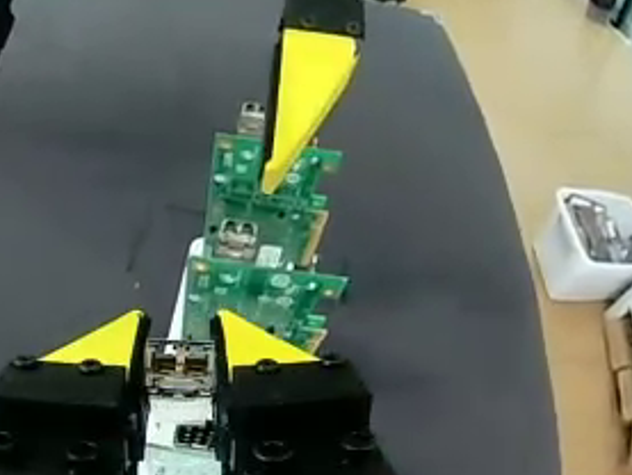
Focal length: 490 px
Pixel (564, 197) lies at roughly 1394 millimetres from the camera.
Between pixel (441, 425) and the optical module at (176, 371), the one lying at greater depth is pixel (441, 425).
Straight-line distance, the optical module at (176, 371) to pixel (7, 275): 277 millimetres.
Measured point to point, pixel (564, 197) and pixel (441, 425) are 1311 millimetres apart.
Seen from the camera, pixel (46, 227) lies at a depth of 337 millimetres.
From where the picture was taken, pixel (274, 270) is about 192 millimetres away.
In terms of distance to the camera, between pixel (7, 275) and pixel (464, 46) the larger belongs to pixel (464, 46).
